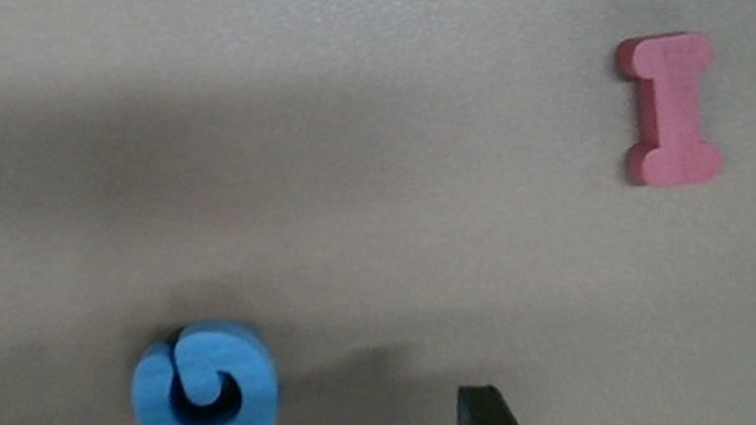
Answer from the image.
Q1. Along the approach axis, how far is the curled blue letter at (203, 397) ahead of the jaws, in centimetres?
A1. 0.6 cm

